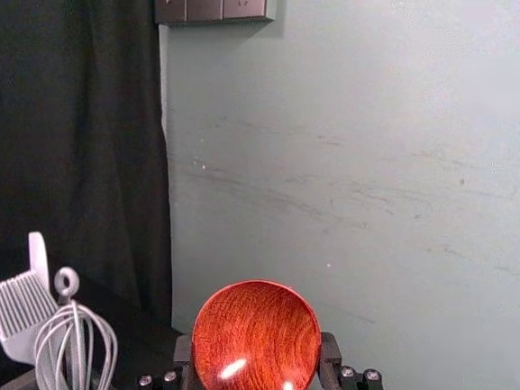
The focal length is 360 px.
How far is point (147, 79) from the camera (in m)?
0.77
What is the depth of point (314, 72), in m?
0.61
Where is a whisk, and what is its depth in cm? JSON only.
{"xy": [68, 324], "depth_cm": 20.8}
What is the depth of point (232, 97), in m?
0.72
